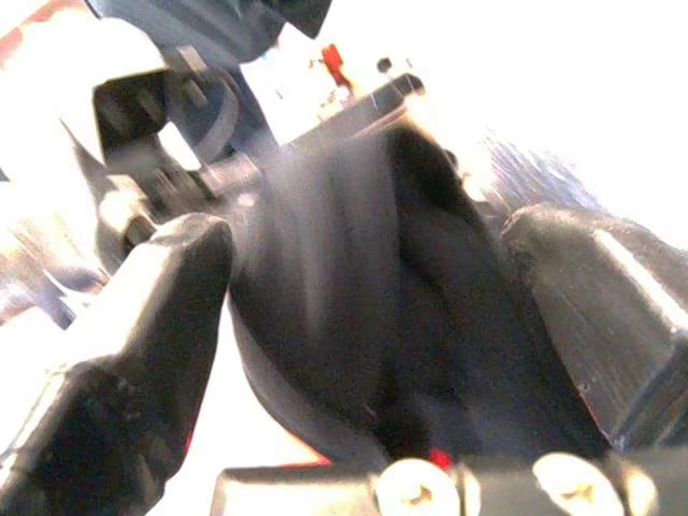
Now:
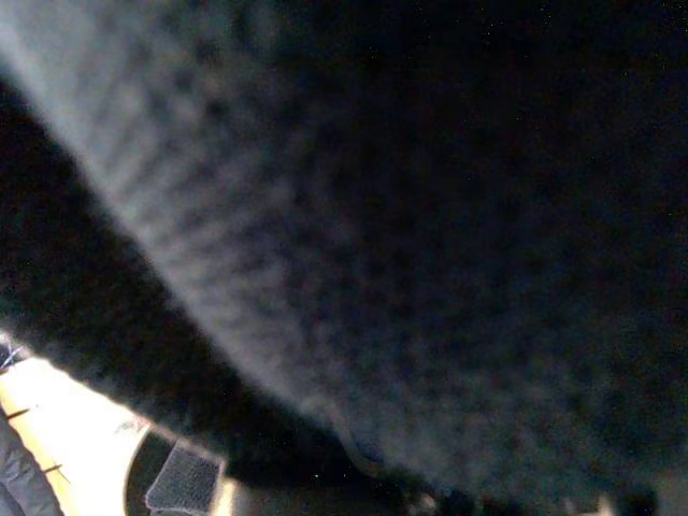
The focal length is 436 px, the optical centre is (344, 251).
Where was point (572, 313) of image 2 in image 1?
on the gripper
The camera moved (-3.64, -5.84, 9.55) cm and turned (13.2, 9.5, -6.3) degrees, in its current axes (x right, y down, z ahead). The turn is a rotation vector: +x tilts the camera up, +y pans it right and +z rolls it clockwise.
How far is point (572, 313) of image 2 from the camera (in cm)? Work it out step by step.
Match in image 1: it moves with the camera, so can't triangulate
Depth ≈ 3.6 cm
